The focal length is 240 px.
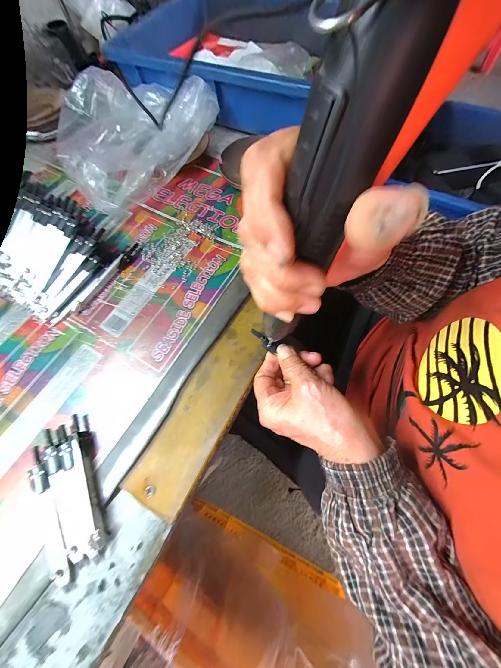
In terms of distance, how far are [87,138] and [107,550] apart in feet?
1.85

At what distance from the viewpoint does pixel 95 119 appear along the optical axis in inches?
16.04

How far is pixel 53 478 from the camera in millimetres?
211

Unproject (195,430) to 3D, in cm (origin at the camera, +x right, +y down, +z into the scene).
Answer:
(-5.2, 9.1, 22.5)

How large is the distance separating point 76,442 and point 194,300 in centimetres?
17.9

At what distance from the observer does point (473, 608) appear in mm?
151

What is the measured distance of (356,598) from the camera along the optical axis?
0.17 m

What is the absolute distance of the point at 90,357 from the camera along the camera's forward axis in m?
0.26

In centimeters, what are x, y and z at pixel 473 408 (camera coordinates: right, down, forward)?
(16.0, 5.3, 17.1)

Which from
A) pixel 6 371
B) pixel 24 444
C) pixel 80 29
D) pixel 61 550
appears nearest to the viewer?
pixel 61 550

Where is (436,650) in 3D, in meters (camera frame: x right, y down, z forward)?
(0.114, 0.194, 0.146)

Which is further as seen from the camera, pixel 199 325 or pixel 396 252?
pixel 199 325

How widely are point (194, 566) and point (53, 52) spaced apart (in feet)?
2.91

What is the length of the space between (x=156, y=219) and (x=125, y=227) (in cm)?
4.4

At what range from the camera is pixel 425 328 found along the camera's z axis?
24.0 centimetres

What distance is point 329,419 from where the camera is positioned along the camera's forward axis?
0.18m

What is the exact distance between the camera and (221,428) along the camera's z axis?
0.23 m

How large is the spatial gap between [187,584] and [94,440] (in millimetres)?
294

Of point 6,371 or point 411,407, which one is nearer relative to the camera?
point 411,407

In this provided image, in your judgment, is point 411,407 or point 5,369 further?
point 5,369

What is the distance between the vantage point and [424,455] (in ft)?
0.60

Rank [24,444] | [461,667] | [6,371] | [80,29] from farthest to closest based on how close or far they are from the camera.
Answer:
[80,29] > [6,371] > [24,444] > [461,667]

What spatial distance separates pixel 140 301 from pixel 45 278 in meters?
0.11
